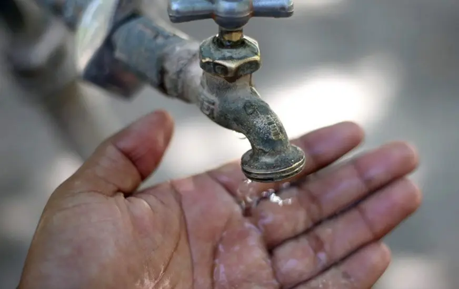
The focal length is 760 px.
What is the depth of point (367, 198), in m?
0.455
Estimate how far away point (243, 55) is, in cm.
35.0
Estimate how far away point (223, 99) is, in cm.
36.5
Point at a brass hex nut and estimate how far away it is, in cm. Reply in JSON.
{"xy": [230, 58], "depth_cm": 34.9}
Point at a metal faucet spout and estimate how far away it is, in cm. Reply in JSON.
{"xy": [253, 125], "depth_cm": 35.5}
